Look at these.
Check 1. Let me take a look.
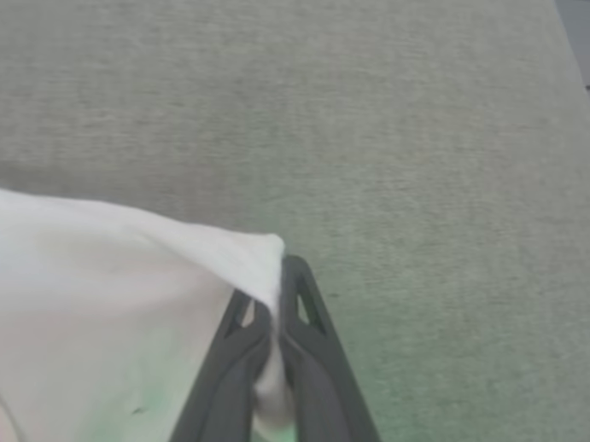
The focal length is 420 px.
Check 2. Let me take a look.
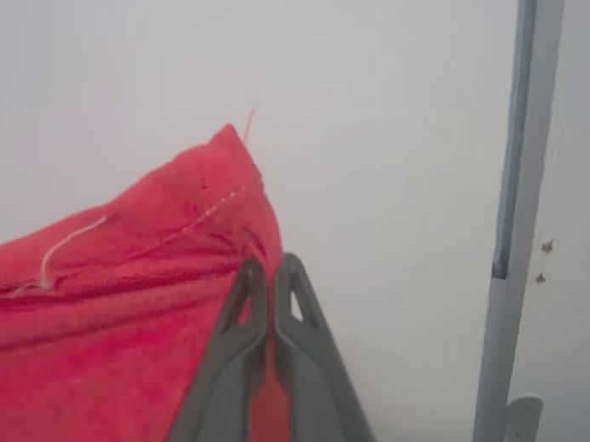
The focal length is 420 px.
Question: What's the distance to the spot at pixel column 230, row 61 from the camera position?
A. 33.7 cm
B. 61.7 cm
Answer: A.

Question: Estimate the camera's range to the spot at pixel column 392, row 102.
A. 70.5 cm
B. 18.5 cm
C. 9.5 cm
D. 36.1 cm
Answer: D.

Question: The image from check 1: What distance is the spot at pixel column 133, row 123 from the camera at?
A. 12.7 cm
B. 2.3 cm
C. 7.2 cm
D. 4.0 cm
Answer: A.

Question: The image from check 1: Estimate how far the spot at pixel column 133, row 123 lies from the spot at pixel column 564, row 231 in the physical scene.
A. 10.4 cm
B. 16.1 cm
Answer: B.

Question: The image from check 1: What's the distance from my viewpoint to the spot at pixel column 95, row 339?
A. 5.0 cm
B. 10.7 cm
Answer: B.

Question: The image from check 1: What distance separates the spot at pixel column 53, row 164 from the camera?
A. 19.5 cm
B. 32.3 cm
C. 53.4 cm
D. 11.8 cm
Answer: D.

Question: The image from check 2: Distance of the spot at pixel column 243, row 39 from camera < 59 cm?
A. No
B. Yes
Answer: B.

